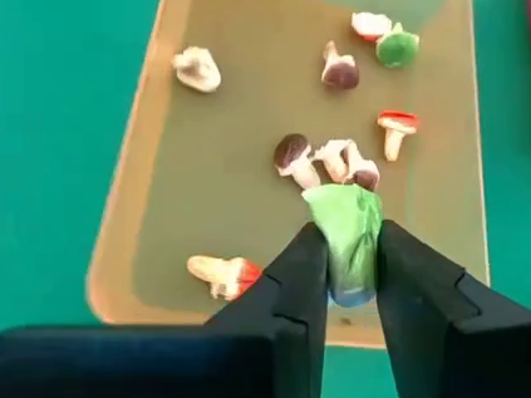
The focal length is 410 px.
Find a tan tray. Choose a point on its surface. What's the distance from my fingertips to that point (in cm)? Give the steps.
Where the fingertips would meet: at (341, 247), depth ≈ 10.9 cm
Tan tray: at (160, 185), depth ≈ 23.6 cm
Ahead = object depth - fingertip depth = 23.6 - 10.9 = 12.7 cm
Right of the fingertips ≈ -9.3 cm
Down from the fingertips ≈ -1.4 cm
Straight-line distance = √(ahead² + right² + down²) = √(12.7² + (-9.3)² + (-1.4)²) = 15.8 cm
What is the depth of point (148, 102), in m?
0.238
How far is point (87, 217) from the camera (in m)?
0.220
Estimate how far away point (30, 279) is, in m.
0.204
